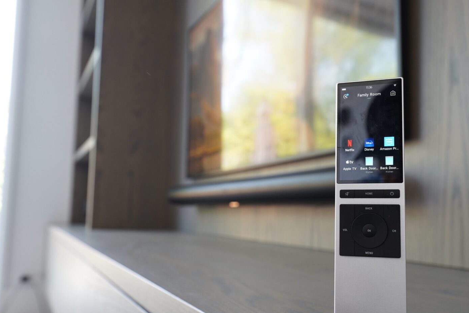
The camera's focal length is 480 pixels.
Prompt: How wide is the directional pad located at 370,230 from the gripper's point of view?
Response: About 4.5 cm.

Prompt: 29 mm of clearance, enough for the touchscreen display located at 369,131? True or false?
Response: False.

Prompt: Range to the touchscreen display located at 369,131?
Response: About 36.4 cm.

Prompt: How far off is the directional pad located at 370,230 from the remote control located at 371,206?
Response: About 1.8 cm.

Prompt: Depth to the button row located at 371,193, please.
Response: About 35.9 cm.

